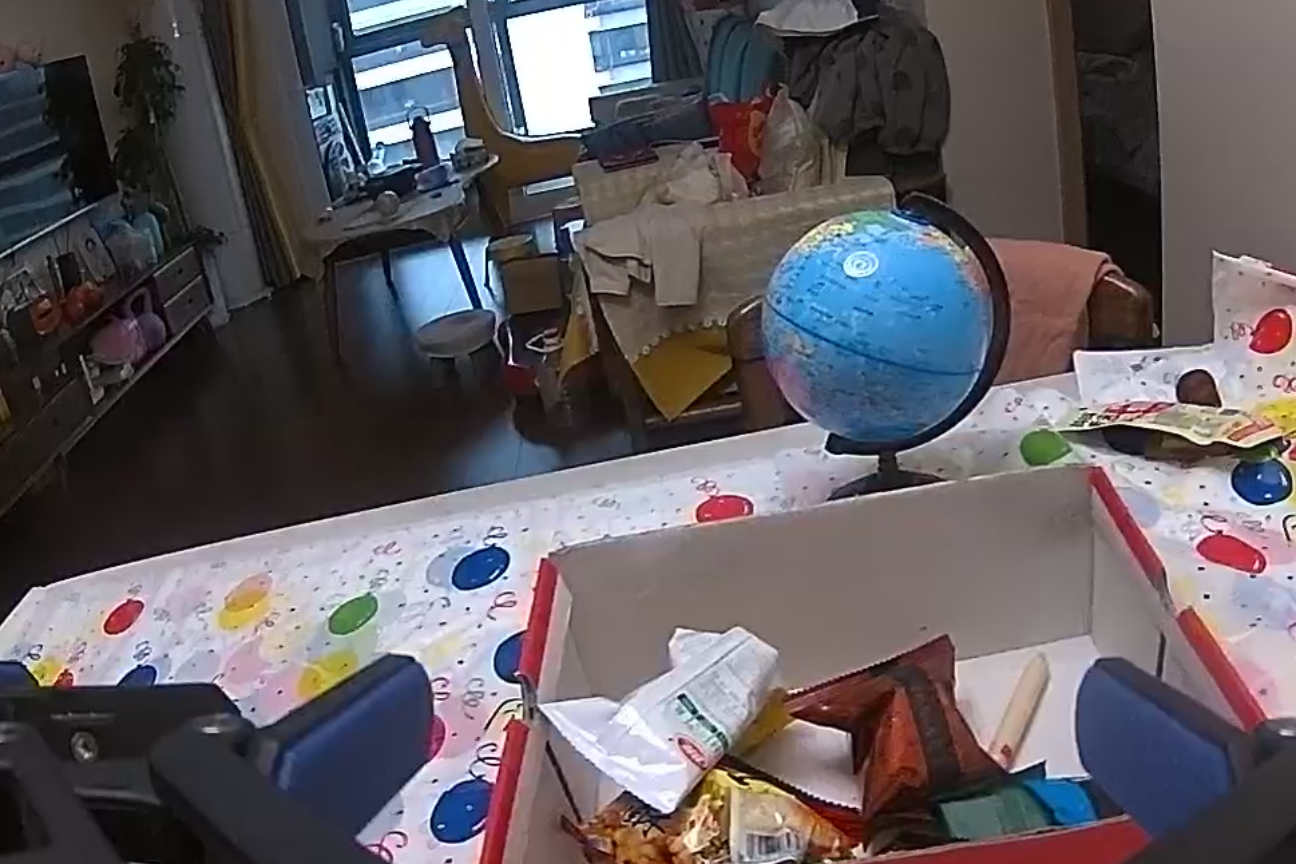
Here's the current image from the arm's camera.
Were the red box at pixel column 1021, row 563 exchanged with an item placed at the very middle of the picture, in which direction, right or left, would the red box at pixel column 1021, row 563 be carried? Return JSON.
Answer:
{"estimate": "left"}
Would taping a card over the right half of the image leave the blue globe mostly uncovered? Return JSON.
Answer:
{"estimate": "no"}
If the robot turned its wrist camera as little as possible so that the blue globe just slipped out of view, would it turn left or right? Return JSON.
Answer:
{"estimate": "left"}
